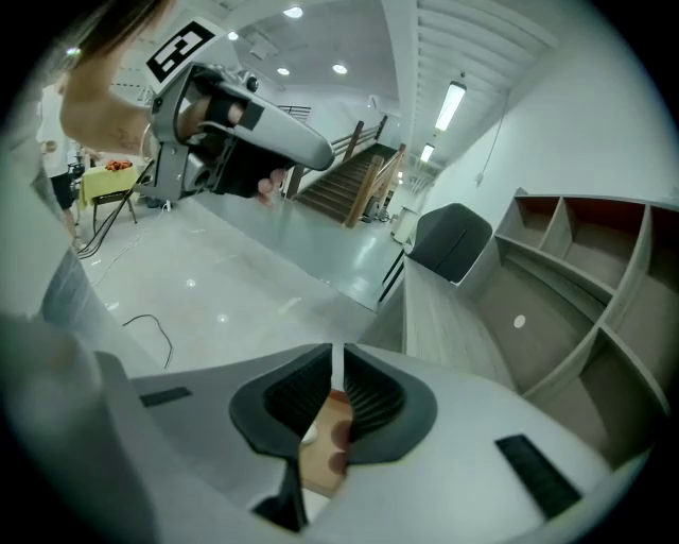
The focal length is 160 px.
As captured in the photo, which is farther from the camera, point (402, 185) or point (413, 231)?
point (402, 185)

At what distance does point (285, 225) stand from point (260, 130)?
1.81 meters

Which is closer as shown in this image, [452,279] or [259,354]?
[259,354]

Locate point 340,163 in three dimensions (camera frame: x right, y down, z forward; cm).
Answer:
(5.3, -270.0, 371.6)

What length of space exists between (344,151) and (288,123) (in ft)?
14.96

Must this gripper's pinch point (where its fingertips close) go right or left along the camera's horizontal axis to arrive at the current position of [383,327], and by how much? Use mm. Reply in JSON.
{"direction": "right", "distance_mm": 283}

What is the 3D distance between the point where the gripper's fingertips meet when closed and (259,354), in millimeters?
878

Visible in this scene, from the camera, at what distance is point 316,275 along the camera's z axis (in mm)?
1155

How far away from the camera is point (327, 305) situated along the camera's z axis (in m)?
1.13

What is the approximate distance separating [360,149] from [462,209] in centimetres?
456.3

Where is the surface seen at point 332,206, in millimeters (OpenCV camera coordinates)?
(-102, -1145, 2906)

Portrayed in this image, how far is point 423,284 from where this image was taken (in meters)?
0.59

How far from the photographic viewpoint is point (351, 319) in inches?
43.07

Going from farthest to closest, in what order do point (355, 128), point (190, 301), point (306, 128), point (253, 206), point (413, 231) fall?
point (355, 128)
point (413, 231)
point (253, 206)
point (190, 301)
point (306, 128)

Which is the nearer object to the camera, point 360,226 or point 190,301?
point 190,301

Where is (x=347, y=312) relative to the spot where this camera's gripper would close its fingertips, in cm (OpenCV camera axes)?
(7.3, 26.6, 98.3)

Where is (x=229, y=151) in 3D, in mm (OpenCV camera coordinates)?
(-101, -108, 112)

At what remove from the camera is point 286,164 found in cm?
12.8

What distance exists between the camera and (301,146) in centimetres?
9.8

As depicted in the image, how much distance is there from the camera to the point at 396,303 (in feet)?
2.71

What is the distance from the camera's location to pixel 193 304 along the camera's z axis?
78.3cm

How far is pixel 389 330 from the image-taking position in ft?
2.97

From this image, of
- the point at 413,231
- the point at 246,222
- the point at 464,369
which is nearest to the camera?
the point at 464,369

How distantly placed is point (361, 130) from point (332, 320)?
4.81m

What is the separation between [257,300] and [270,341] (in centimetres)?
33.3

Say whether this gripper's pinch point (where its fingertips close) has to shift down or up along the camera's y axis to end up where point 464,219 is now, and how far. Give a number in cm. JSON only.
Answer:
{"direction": "up", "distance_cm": 29.7}

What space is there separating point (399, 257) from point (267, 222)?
141.1 centimetres
